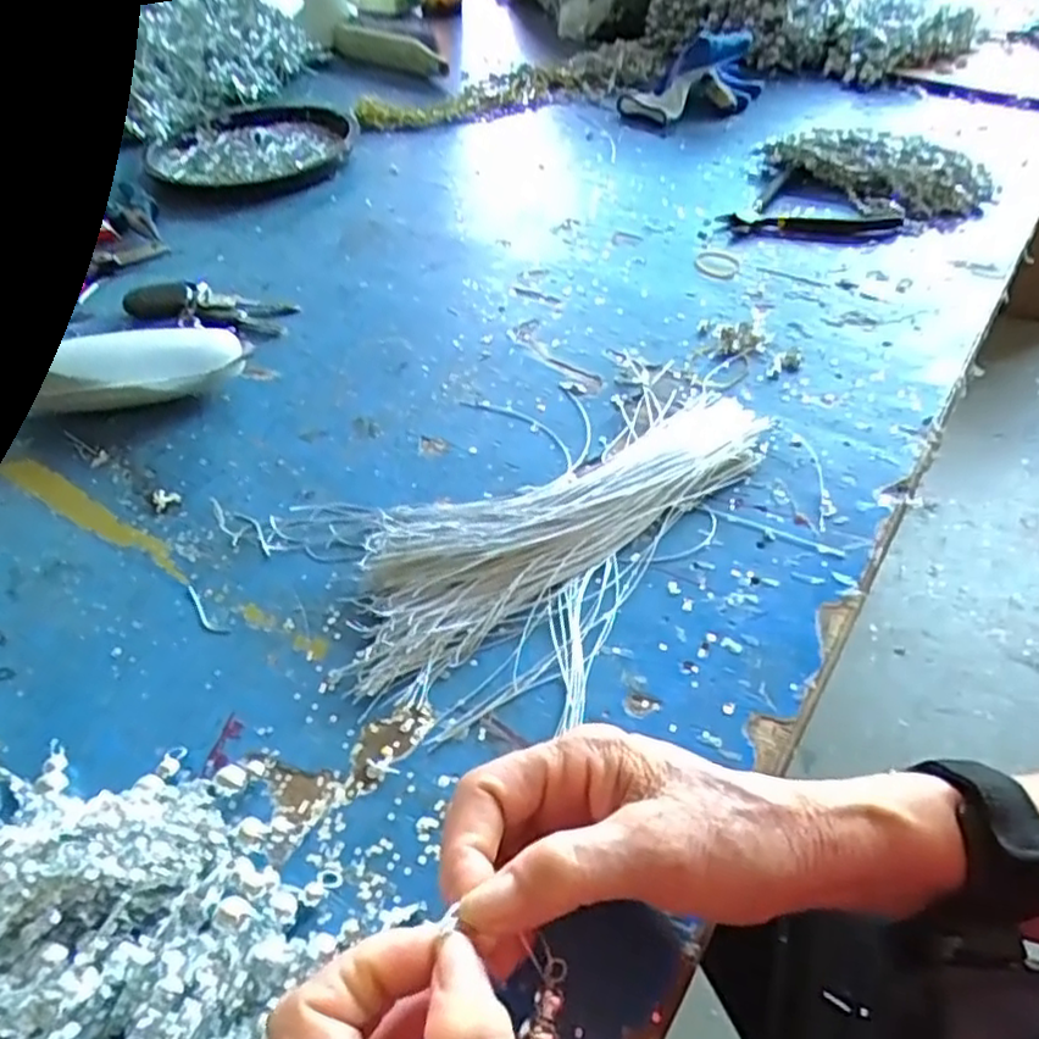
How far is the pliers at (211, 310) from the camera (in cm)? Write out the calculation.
Opposite edges: (126, 292), (295, 315)
Actual size parallel to the image plane ≈ 13.0 cm
Apparent size = √((295 - 126)² + (315 - 292)²) = 171 px
Focal length ≈ 770 px
Distance from the camera = focal length × actual size / apparent size = 770 × 13.0 / 171 = 58.5 cm
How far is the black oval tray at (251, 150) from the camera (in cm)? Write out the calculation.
Opposite edges: (143, 155), (353, 146)
Actual size parallel to the image plane ≈ 22.7 cm
Apparent size = √((353 - 143)² + (155 - 146)²) = 210 px
Distance from the camera = focal length × actual size / apparent size = 770 × 22.7 / 210 = 83.2 cm
